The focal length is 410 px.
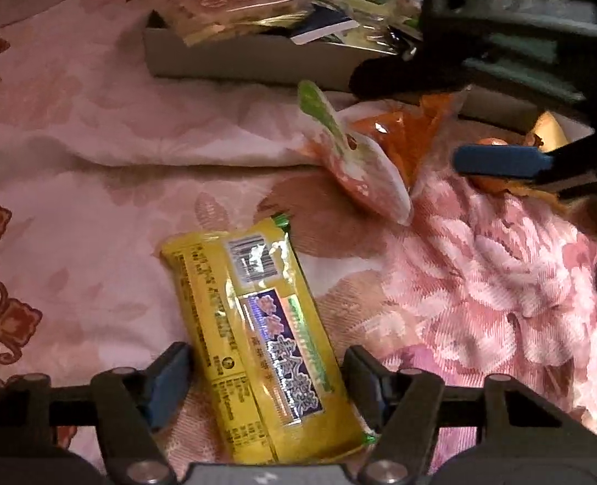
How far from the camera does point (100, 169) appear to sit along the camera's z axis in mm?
187

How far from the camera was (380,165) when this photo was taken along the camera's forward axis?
18.1 centimetres

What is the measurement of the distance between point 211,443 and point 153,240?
92 mm

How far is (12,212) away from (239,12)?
159 mm

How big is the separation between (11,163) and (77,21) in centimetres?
16.7

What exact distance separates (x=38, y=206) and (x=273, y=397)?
0.139 m

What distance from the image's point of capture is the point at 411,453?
0.215 ft

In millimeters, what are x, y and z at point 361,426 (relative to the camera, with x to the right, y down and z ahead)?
(25, 69, 143)

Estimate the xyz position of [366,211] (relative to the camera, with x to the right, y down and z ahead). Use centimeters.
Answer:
(3.6, -1.6, 21.1)

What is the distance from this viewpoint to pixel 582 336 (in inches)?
7.93

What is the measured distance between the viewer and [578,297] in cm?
21.6

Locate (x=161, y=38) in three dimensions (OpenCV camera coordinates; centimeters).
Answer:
(-8.3, -12.9, 22.2)

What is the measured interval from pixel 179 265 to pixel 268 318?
0.045m

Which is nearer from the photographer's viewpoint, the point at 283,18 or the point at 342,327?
the point at 342,327

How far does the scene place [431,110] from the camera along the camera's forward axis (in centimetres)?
20.0

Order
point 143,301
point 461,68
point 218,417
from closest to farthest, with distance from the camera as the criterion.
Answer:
point 461,68 < point 218,417 < point 143,301

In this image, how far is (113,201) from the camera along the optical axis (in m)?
0.180

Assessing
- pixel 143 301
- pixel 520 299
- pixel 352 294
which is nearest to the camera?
pixel 143 301

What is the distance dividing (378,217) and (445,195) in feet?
0.143

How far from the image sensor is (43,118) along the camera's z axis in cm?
19.5

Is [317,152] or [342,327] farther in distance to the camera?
[317,152]

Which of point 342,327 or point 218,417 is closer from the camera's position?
point 218,417

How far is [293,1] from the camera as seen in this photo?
21.4 cm
